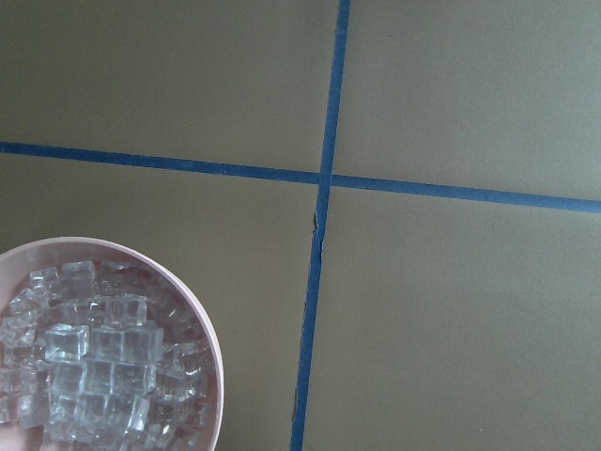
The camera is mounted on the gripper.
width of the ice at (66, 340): 0.030 metres
